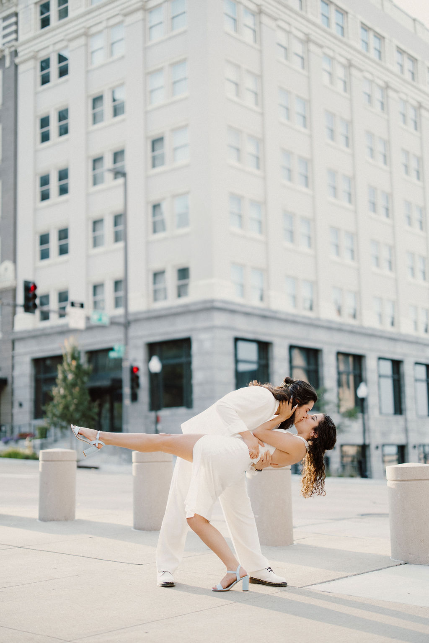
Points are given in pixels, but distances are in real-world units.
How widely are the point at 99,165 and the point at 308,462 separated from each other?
99.7 feet

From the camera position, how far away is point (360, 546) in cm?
781

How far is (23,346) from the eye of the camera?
3575cm

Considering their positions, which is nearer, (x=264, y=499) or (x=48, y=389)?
(x=264, y=499)

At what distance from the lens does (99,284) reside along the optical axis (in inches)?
1320

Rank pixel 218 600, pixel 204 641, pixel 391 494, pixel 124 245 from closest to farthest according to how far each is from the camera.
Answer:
pixel 204 641 → pixel 218 600 → pixel 391 494 → pixel 124 245

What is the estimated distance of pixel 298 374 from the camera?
32.7m

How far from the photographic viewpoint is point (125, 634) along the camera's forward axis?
13.8ft

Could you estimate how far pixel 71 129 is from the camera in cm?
3522

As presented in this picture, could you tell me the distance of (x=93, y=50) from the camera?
34844 mm

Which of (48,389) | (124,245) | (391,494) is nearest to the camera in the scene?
(391,494)

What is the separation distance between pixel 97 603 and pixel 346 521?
5.99m

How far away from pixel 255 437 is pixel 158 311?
24916mm

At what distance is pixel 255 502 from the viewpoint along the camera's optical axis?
7.69 meters

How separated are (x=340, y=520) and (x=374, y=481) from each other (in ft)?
39.1

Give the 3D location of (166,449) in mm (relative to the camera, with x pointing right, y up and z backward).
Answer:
(-369, -978, -5434)

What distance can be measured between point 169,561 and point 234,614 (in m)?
1.02

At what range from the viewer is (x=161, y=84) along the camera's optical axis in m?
31.9

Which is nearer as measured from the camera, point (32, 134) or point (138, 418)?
point (138, 418)

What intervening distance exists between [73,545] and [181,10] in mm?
28726

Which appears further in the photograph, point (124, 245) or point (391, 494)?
point (124, 245)

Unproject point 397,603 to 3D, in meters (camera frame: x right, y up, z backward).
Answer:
(1.31, -2.01, -5.09)

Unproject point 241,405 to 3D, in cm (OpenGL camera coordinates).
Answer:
(20, -63, -535)
